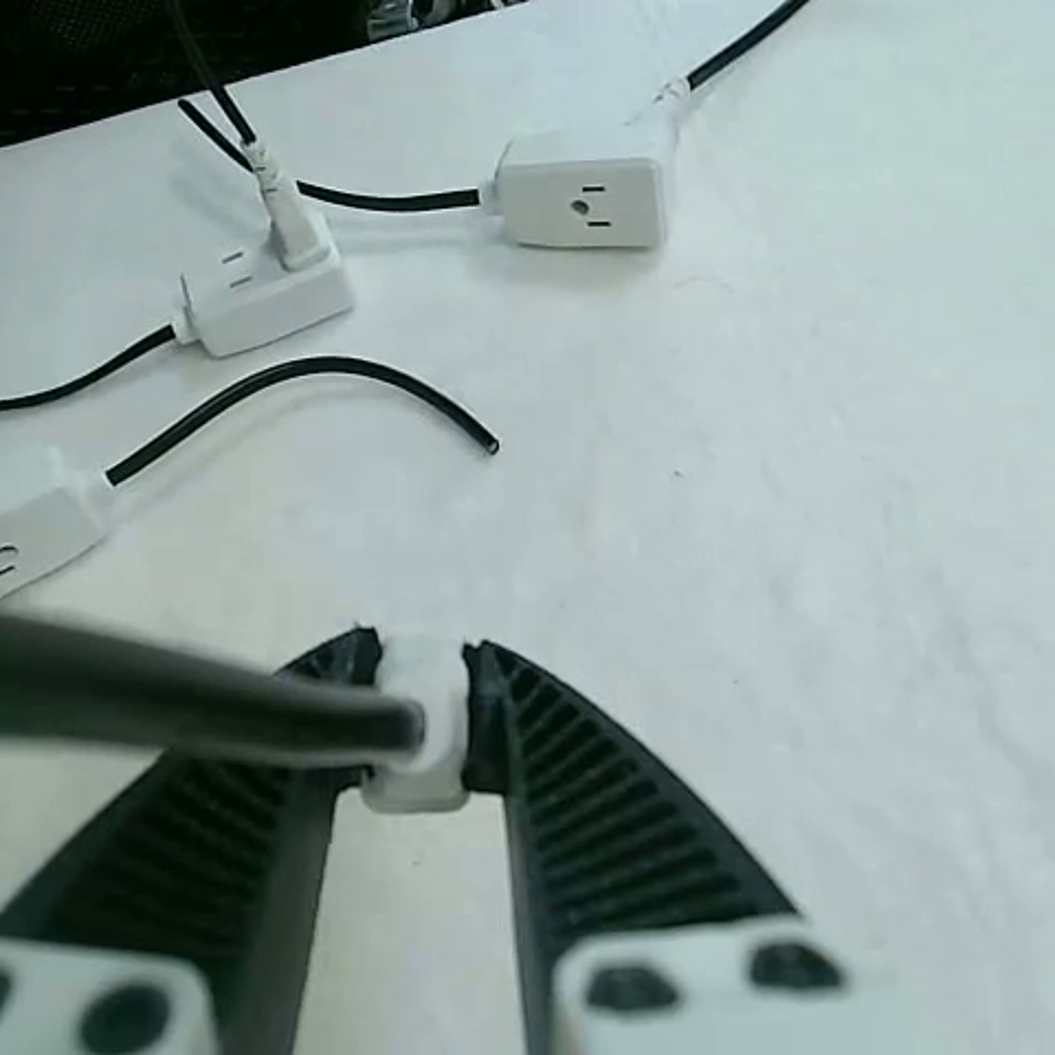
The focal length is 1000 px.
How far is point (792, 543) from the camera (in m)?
0.225
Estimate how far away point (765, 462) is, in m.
0.236
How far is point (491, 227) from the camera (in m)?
0.295
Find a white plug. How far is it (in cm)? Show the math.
Position in the image: (576, 187)
Edge pixels: (491, 184), (669, 184)
Size in pixels = 669 − 491 = 178 px
Physical size ≈ 4.7 cm
Depth = focal length × physical size ÷ size in pixels = 1000 × 4.7 ÷ 178 = 26.4 cm
